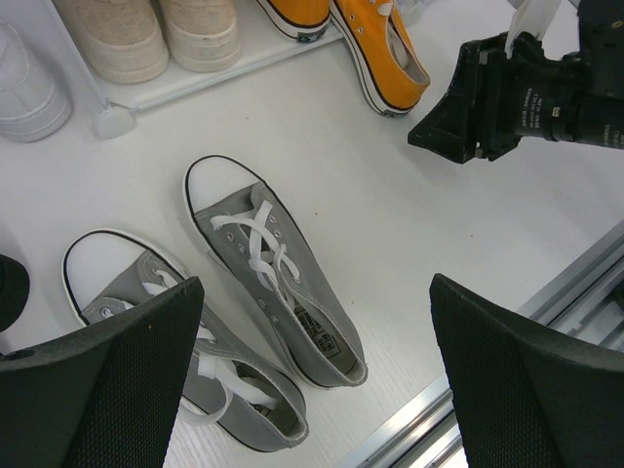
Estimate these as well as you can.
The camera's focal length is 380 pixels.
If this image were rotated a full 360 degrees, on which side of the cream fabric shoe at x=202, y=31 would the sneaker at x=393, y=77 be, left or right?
right

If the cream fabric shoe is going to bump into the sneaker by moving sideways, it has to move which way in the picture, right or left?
right

